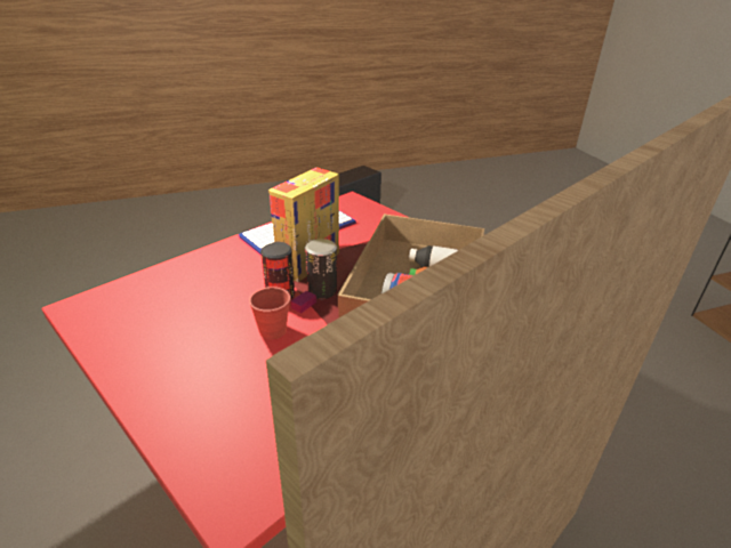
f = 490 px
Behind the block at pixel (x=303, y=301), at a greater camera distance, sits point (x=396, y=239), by 259 millimetres.
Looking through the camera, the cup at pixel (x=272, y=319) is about 948 millimetres away.
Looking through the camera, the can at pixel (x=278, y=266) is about 1032 millimetres away.
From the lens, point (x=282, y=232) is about 1104 millimetres away.
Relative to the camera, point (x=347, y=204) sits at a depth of 1509 millimetres.
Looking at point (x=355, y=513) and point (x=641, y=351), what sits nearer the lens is point (x=355, y=513).
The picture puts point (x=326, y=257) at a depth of 1038 millimetres.
